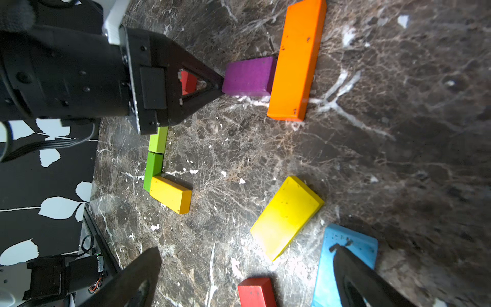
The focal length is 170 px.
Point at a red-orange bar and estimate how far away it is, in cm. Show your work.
Location: (305, 14)
Edges: (279, 55), (316, 62)
Size in the image = √((316 - 279)² + (62 - 55)²) = 38 px
Real size ≈ 3.1 cm
Distance from the camera = focal length × real size / size in the image = 170 × 3.1 / 38 = 13.9 cm
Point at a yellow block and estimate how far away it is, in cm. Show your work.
Location: (295, 203)
Edges: (259, 244), (308, 187)
Size in the image = √((308 - 259)² + (244 - 187)²) = 75 px
Real size ≈ 6.2 cm
Distance from the camera = focal length × real size / size in the image = 170 × 6.2 / 75 = 14.1 cm
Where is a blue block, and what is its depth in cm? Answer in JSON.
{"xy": [364, 246], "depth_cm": 10.2}
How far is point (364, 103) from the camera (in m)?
0.119
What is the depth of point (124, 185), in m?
0.396
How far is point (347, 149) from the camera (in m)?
0.124
